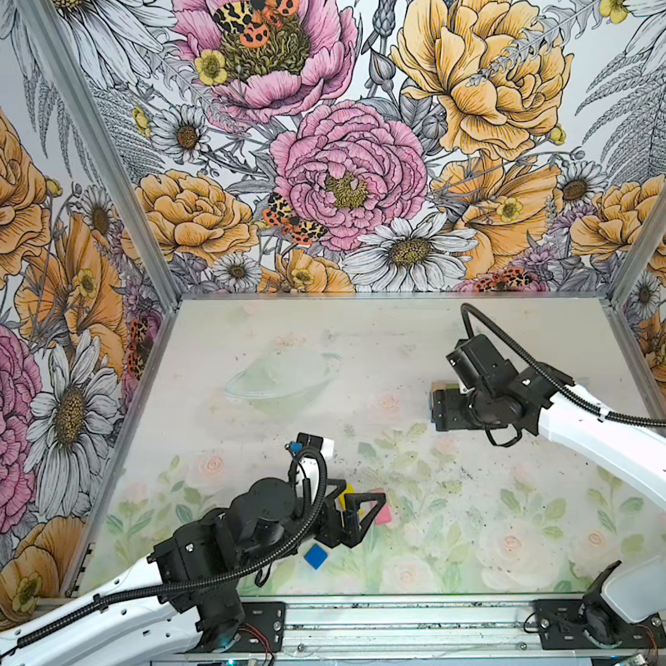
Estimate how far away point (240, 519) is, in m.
0.519
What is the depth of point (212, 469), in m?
0.928
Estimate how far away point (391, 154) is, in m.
0.982
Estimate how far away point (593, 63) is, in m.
0.847
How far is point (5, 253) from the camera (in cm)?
71.0
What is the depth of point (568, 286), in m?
1.268
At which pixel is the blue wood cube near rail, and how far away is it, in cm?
(316, 556), 82.1 cm
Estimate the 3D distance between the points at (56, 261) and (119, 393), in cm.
32.9
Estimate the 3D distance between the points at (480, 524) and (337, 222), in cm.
72.2
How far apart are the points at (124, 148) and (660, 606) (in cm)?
118.5
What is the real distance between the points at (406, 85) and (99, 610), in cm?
92.0
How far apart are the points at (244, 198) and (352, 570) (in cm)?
80.6
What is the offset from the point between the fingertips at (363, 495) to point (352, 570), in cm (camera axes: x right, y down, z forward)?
-2.2, 16.3, 9.6
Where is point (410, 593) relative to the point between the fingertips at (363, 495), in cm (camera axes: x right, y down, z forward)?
7.8, 19.1, 7.4
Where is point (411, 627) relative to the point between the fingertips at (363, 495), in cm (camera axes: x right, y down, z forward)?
7.8, 23.5, 5.1
